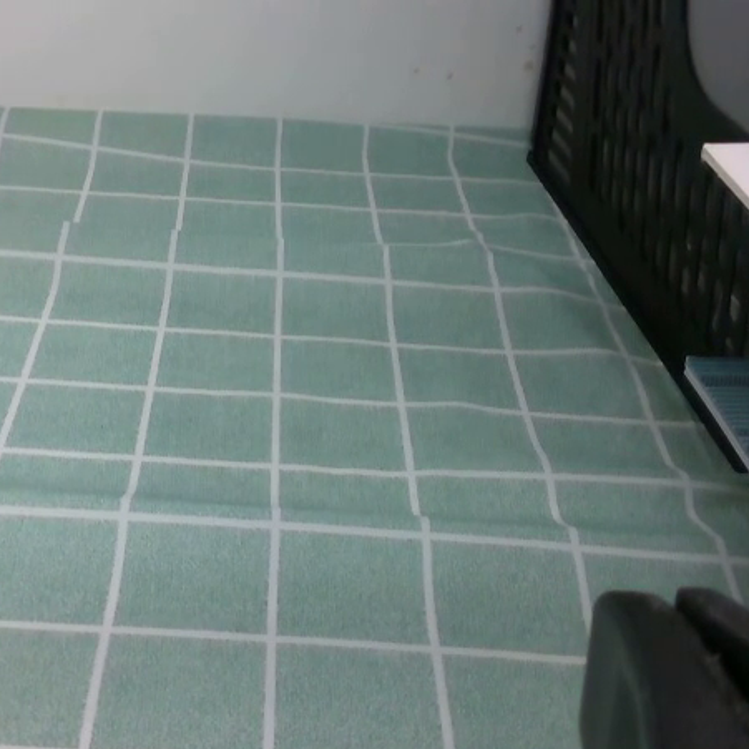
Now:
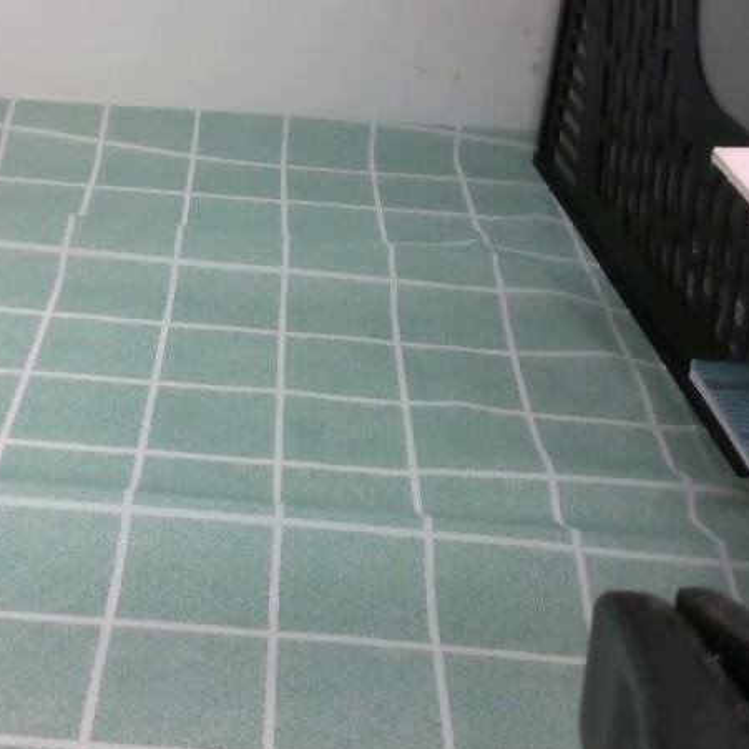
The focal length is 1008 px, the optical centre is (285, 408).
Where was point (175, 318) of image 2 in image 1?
[170, 323]
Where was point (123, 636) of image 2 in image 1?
[122, 644]
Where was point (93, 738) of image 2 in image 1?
[93, 746]
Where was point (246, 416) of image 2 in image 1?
[243, 420]
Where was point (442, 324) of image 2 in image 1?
[438, 325]
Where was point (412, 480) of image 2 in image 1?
[410, 482]
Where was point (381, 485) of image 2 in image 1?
[378, 488]
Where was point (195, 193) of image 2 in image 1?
[189, 198]
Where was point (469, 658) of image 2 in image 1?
[468, 660]
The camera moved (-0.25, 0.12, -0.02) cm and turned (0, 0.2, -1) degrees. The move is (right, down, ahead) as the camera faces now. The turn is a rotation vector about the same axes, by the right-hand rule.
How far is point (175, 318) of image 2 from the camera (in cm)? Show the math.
In image 1: (170, 323)
Lens distortion: small
Without the rotation = (170, 323) rotated by (0, -0.2, 1) degrees = (168, 321)
Parallax in x = 168 - 175 = -7 px, too small to triangulate
Depth by eye ≈ 43.3 cm
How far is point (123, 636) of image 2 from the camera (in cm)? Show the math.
In image 1: (122, 644)
Lens distortion: small
Without the rotation = (122, 644) rotated by (0, -0.2, 1) degrees = (114, 641)
Parallax in x = 114 - 123 = -9 px, too small to triangulate
Depth by eye ≈ 29.9 cm
